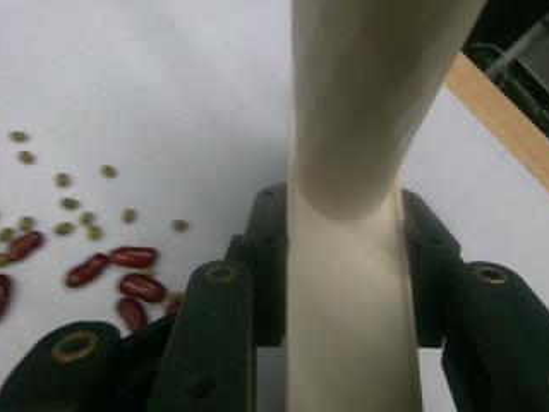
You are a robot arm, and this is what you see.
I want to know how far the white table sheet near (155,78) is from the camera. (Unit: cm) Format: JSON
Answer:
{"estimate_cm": 18.5}
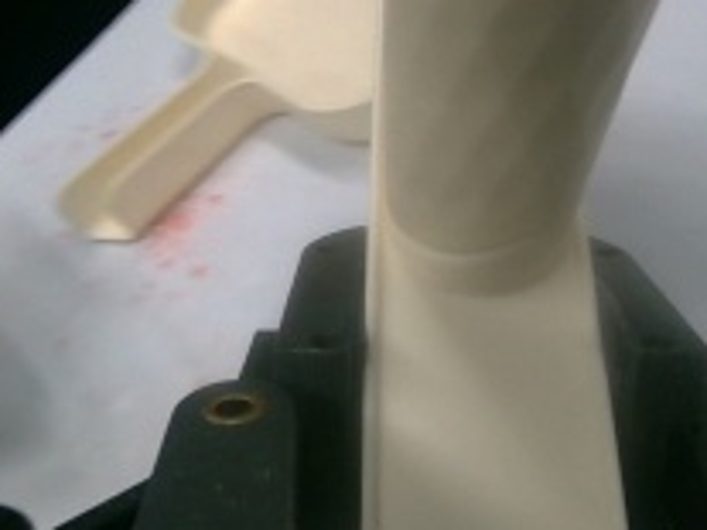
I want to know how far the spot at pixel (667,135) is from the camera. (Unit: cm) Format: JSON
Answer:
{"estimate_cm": 18.4}
